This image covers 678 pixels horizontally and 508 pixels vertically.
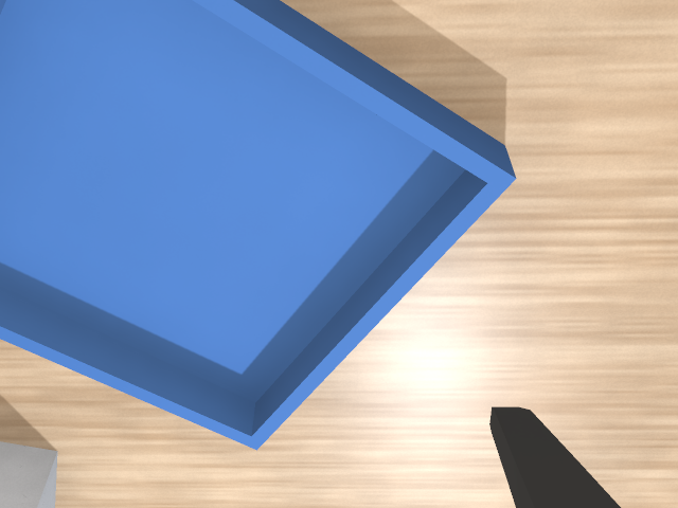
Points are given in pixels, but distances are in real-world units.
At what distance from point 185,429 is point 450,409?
12.7 cm

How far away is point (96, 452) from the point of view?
0.386 meters

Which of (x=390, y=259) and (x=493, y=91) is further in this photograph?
(x=390, y=259)

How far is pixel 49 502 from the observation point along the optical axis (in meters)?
0.391

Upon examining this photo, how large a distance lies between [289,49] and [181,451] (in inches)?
8.95

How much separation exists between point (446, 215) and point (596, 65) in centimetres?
7.0

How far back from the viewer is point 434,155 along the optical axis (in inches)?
11.05

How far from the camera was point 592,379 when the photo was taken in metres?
0.353

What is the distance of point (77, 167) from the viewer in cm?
28.4

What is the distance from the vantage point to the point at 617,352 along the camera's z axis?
1.124 ft

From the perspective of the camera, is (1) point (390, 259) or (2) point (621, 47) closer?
(2) point (621, 47)

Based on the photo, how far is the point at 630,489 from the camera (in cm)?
40.0

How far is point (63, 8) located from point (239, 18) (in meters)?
0.063

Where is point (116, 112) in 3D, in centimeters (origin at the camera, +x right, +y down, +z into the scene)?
(-7.8, -4.9, 27.1)

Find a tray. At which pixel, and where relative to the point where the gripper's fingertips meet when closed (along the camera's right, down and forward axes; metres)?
(177,197), offset (-0.042, -0.052, 0.147)

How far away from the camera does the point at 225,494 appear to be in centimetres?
40.6

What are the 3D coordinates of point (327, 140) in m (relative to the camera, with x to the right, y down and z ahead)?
(-0.004, -0.040, 0.277)

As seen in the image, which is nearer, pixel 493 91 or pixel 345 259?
pixel 493 91
